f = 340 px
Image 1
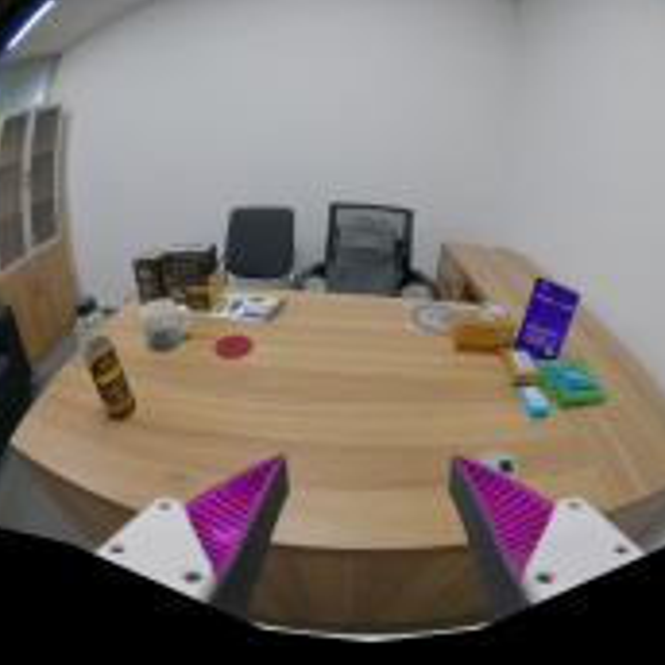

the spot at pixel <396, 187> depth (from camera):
1.80 m
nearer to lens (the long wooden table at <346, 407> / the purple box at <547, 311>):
the long wooden table
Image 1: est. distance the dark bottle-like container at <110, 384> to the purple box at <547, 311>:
0.94 m
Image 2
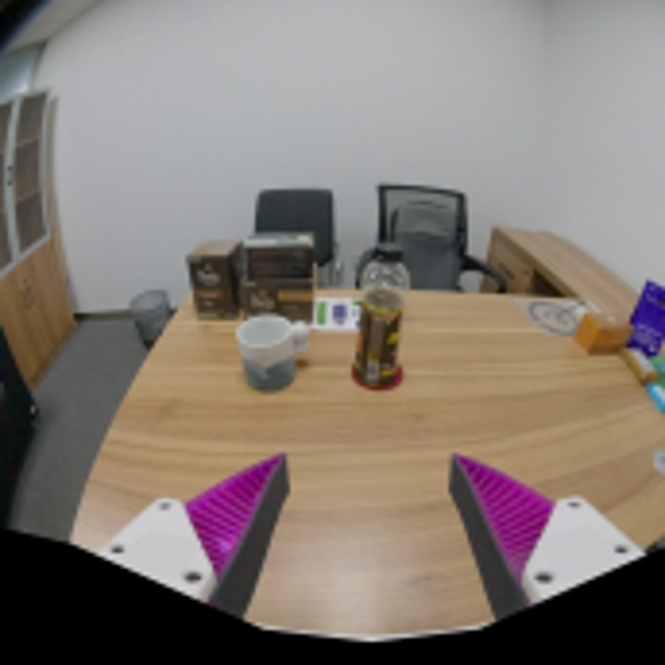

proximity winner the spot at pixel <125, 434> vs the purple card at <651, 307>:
the spot at pixel <125, 434>
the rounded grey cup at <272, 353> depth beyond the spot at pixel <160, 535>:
0.42 m
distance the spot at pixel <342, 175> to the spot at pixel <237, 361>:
1.39 m
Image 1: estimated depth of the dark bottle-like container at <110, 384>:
0.49 m
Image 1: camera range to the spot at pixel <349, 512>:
0.41 m
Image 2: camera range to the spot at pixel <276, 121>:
1.49 m
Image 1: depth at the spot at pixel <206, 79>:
1.50 m
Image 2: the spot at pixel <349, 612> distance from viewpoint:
0.26 m
